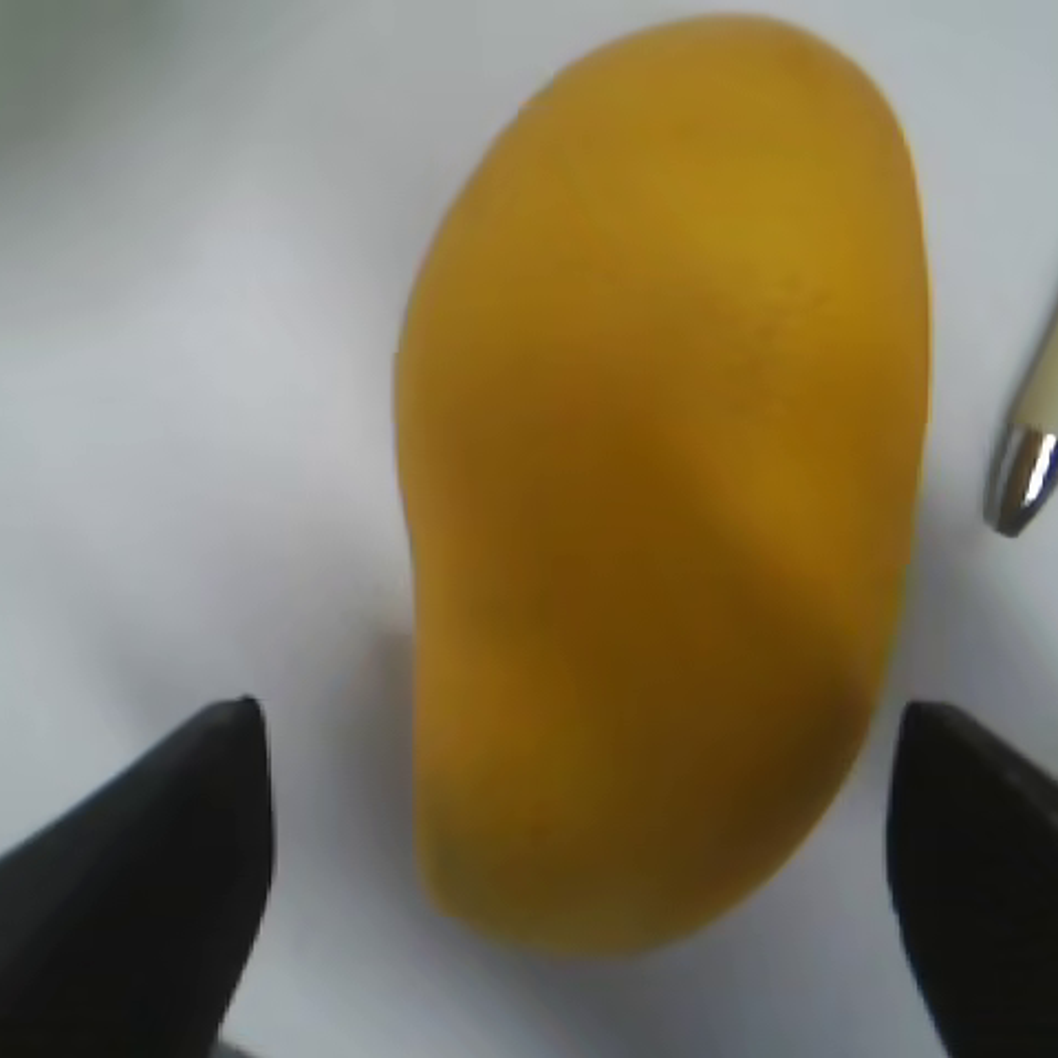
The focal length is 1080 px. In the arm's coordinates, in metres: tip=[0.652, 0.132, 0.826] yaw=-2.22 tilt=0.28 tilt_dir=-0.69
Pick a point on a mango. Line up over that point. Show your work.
Mango: at (664, 463)
Where the gripper would land: (579, 810)
Error right in the picture: about 0.008 m
Error up in the picture: about 0.039 m
Picture right, in the arm's axes = (cos(yaw), sin(yaw)) = (cos(-2.22), sin(-2.22)) = (-0.605, -0.797)
Picture up, in the arm's axes = (-sin(yaw), cos(yaw)) = (0.797, -0.605)
Move = error right * picture right + error up * picture up = 0.008 * (-0.605, -0.797) + 0.039 * (0.797, -0.605) = (0.026, -0.030) m
Goal = tip + move = (0.652, 0.132) + (0.026, -0.030) = (0.678, 0.102) m
Distance to move = sqrt(0.026^2 + (-0.030)^2) = 0.040 m
Lined up before moving (within 0.02 m)? 0.040 >= 0.02, so no
